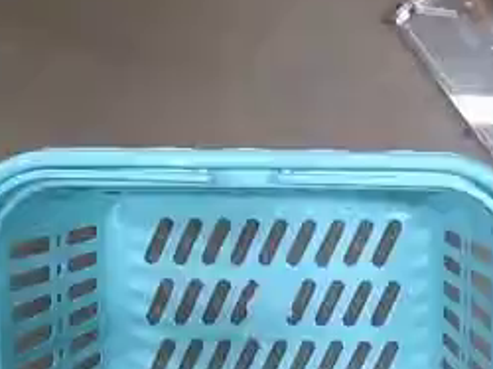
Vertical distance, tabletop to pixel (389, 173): 18 cm
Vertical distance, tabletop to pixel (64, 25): 0 cm
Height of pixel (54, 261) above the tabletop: 9 cm
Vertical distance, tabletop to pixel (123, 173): 18 cm
